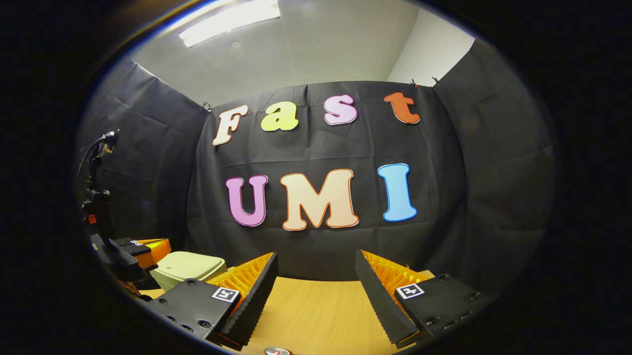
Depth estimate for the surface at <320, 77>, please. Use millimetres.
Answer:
2172 mm from the camera.
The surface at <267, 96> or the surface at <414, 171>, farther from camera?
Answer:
The surface at <267, 96> is further away.
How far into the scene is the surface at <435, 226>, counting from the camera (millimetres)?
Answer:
Looks like 609 mm.
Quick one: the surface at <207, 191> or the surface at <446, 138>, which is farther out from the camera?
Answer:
The surface at <207, 191> is the more distant one.
